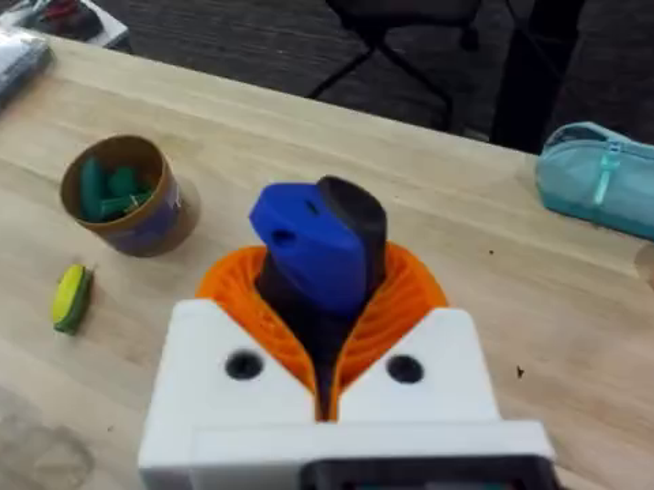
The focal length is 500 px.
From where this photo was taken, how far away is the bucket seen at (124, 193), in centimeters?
Approximately 68 centimeters.

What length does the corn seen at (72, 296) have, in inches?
Approximately 4 inches.

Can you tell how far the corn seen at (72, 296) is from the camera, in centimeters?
Approximately 64 centimeters.

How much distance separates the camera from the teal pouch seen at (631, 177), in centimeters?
Approximately 54 centimeters.

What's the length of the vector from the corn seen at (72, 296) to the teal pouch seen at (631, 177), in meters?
Approximately 0.68 meters.

